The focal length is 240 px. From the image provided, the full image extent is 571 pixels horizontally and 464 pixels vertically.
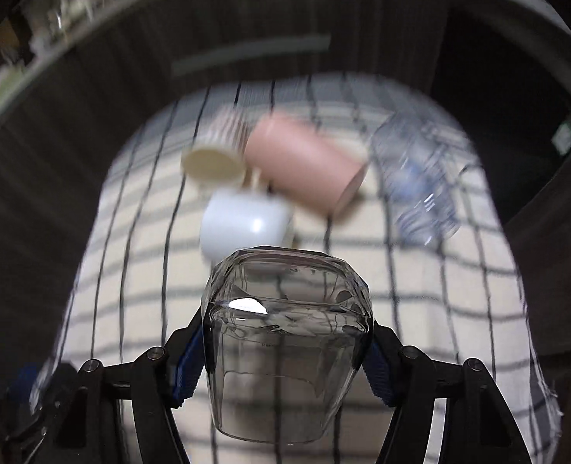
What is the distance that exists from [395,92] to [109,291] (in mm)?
533

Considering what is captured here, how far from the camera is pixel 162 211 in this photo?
0.901 feet

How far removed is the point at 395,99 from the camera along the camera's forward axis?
0.328 meters

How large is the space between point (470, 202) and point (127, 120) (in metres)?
1.296

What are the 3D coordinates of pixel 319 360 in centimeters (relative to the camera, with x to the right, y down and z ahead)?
(1.2, 4.6, 7.6)

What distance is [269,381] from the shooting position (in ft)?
0.253

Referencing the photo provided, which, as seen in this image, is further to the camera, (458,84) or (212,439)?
(458,84)

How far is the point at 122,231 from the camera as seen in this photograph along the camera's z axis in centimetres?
27.0

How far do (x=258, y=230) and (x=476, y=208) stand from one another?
10.23 inches

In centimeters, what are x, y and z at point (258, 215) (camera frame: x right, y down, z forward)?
(-2.1, -1.3, 18.8)

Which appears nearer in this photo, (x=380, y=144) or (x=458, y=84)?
(x=380, y=144)

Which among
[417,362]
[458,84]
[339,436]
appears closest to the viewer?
[417,362]

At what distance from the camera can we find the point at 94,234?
10.92 inches

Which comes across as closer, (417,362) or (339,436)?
(417,362)

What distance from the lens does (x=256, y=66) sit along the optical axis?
74.3cm

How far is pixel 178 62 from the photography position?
684mm

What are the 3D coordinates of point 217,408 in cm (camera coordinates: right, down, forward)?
(-3.2, 8.1, 8.6)

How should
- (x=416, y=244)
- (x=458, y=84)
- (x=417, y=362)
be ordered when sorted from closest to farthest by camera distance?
(x=417, y=362) < (x=416, y=244) < (x=458, y=84)

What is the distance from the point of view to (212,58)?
0.690 meters

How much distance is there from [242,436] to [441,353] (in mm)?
180

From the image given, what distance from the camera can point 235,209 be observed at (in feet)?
0.619

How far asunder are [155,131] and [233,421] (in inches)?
17.97

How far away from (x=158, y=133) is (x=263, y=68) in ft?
1.972
